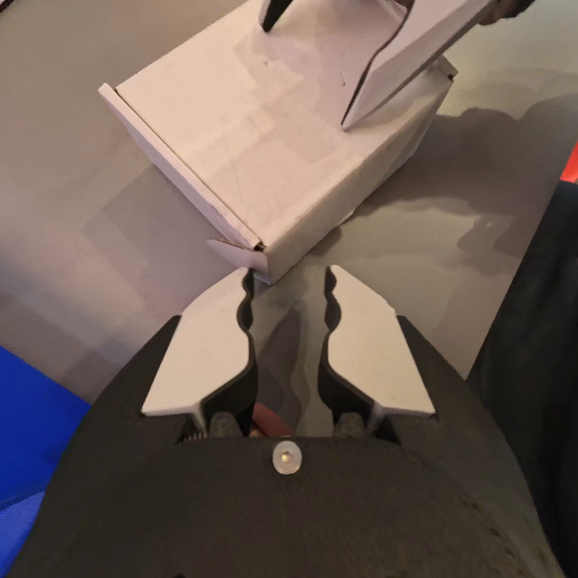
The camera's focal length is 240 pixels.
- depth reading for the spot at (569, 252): 19.0 centimetres
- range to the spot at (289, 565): 3.7 centimetres
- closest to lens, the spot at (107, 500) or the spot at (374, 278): The spot at (107, 500)
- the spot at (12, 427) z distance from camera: 9.5 centimetres
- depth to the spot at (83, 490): 4.8 centimetres
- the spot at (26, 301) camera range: 14.5 centimetres
